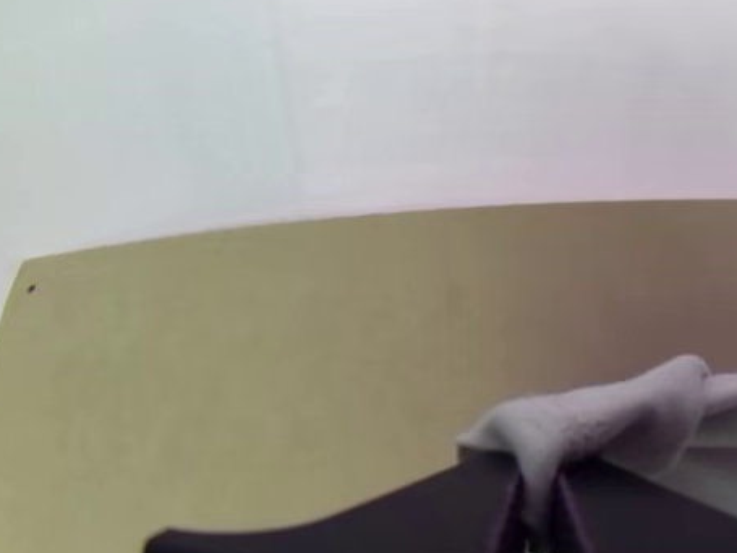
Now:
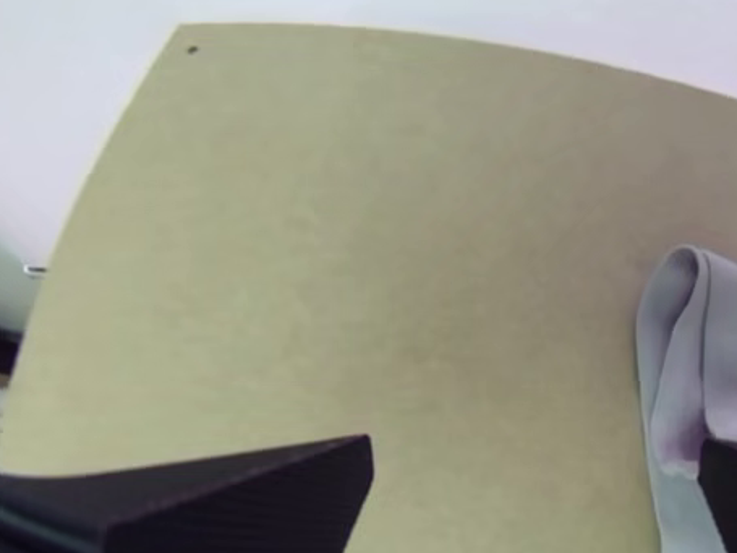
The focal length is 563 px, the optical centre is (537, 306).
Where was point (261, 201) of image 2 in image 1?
[109, 434]
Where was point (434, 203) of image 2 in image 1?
[245, 411]
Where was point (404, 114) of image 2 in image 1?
[214, 323]
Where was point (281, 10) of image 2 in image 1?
[108, 235]
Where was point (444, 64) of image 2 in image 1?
[248, 259]
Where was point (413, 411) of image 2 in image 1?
out of view
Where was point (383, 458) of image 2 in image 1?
out of view
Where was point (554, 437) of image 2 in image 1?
out of view
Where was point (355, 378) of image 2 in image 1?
out of view
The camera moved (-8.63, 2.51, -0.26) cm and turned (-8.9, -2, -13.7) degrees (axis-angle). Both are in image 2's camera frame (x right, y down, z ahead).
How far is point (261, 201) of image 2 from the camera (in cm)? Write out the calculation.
Same point in image 1: (109, 434)
Lens distortion: too large to triangulate
Depth ≈ 22.5 cm
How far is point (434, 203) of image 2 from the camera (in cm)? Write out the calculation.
Same point in image 1: (245, 411)
Lens distortion: too large to triangulate
Depth ≈ 24.3 cm
